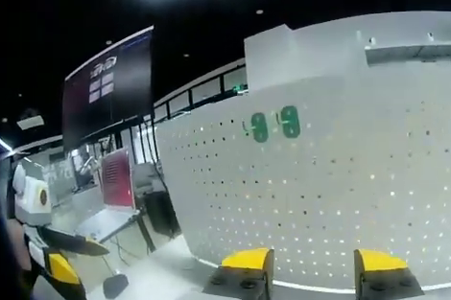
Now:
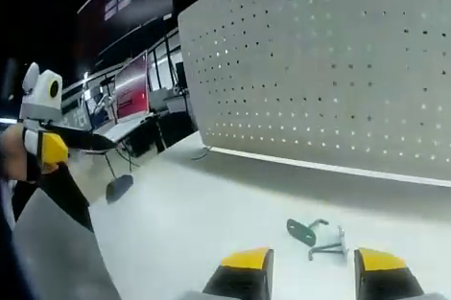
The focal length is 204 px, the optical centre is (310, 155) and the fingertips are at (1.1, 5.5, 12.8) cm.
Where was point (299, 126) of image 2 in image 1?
[277, 247]
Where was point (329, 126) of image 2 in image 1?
[305, 248]
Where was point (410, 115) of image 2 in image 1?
[382, 232]
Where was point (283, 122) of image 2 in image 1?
[262, 243]
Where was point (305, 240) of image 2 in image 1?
out of view
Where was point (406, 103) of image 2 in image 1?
[377, 225]
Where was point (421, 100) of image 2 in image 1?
[392, 218]
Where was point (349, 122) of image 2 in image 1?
[323, 243]
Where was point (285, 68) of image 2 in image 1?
[258, 196]
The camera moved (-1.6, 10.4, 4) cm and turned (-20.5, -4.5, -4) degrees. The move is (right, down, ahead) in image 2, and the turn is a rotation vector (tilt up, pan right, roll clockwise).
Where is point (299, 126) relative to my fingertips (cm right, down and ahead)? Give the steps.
Match in image 1: (277, 247)
Lens distortion: too large to triangulate
Depth by eye: about 34.4 cm
Right of the camera = (x - centre x) * depth / focal length = (299 - 310) * 34.4 / 204 = -1.9 cm
Down from the camera = (y - centre y) * depth / focal length = (126 - 155) * 34.4 / 204 = -4.9 cm
From the fingertips = (right, down, depth) - fingertips = (-1.9, -4.9, 34.4) - (1.1, 5.5, 12.8) = (-3.0, -10.4, 21.6) cm
Between the fingers? no
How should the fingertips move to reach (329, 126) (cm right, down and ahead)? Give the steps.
Match in image 1: (305, 248)
Lens distortion: too large to triangulate
Depth by eye: about 32.2 cm
Right of the camera = (x - centre x) * depth / focal length = (329 - 310) * 32.2 / 204 = 3.0 cm
Down from the camera = (y - centre y) * depth / focal length = (126 - 155) * 32.2 / 204 = -4.6 cm
From the fingertips = (right, down, depth) - fingertips = (3.0, -4.6, 32.2) - (1.1, 5.5, 12.8) = (1.9, -10.1, 19.4) cm
Between the fingers? no
